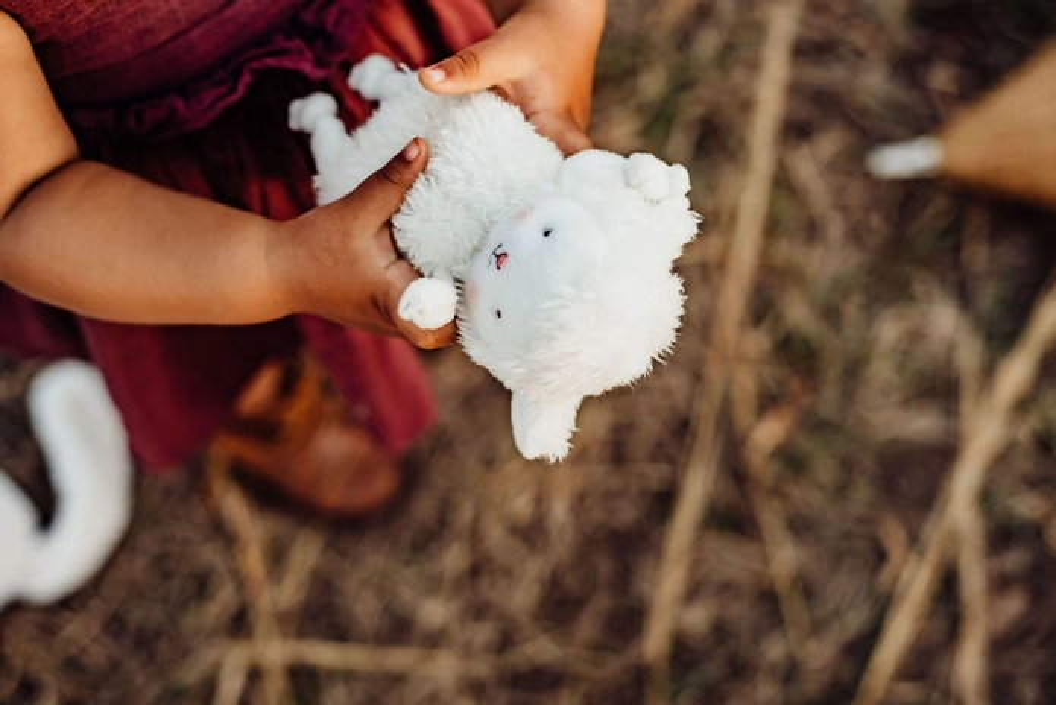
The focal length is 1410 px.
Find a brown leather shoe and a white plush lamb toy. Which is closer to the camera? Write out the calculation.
Brown leather shoe: pixel (307, 444), depth ≈ 87.8 cm
White plush lamb toy: pixel (520, 243), depth ≈ 44.5 cm
Compare the depths: 44.5 < 87.8
Closer to the camera: white plush lamb toy
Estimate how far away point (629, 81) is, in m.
0.969
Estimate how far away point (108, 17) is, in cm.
50.3
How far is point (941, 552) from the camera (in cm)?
87.6
